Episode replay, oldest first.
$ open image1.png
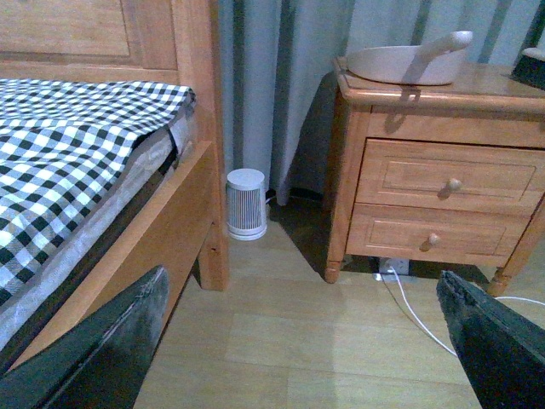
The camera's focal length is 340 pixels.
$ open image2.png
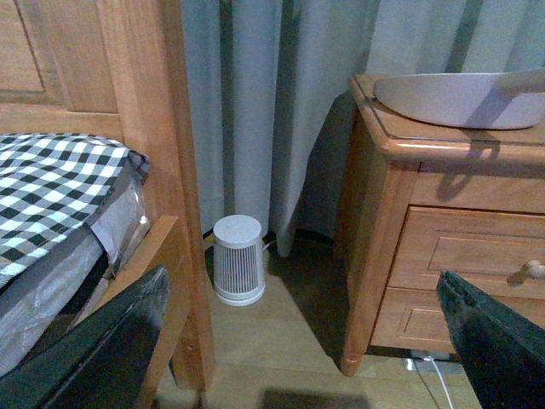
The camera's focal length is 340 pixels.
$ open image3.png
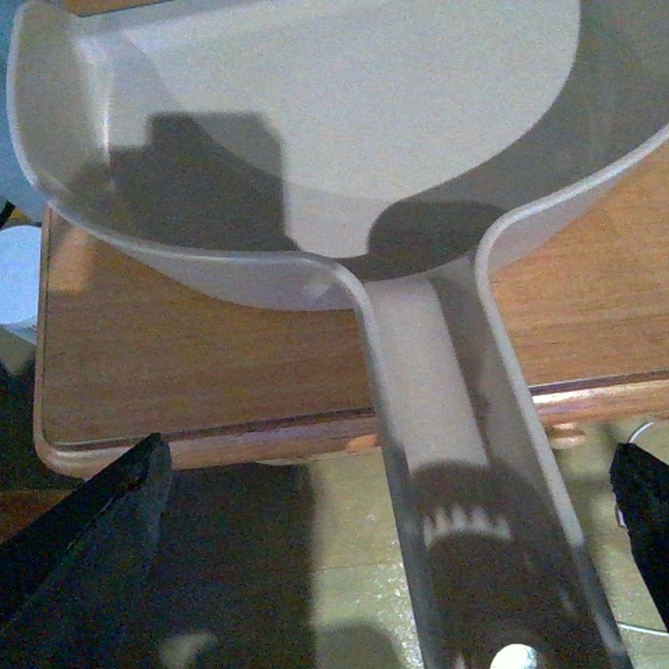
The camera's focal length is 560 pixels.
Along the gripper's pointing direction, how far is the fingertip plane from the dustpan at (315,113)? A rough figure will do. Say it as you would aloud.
sixteen centimetres

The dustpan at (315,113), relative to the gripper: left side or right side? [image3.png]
left

